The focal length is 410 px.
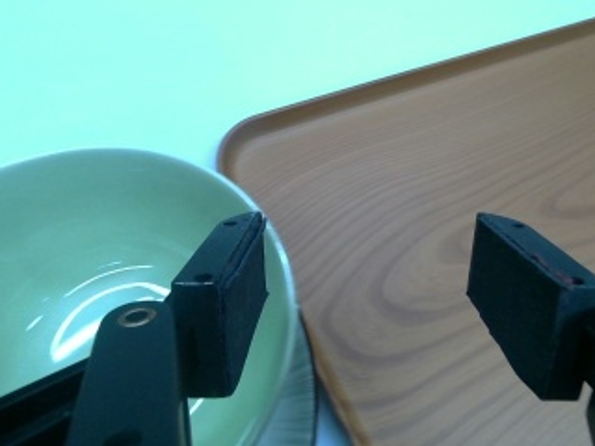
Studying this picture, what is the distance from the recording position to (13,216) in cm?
14.6

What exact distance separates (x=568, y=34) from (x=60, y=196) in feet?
1.227

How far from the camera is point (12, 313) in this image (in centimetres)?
16.0

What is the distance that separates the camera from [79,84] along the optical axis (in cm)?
24.7

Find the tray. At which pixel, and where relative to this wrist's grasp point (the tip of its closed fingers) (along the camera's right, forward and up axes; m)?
(493, 168), offset (0.104, 0.131, 0.042)

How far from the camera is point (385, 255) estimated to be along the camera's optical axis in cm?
20.9

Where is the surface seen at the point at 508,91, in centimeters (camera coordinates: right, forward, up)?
(15.2, 27.8, 9.5)

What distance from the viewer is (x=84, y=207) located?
156 millimetres

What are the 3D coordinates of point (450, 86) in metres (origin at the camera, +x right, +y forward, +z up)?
(0.108, 0.276, 0.096)

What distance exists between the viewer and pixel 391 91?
0.264 metres

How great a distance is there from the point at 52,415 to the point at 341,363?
0.134 m

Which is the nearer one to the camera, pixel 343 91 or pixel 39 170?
pixel 39 170

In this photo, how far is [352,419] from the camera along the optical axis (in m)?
0.170

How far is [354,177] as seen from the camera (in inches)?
9.09

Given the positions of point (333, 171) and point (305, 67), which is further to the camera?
point (305, 67)

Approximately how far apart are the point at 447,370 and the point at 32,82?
0.275 meters

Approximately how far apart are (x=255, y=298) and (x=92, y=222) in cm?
10.0

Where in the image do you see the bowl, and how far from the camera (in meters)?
(54, 251), 0.162 meters

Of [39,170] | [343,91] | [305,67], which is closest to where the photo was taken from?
[39,170]
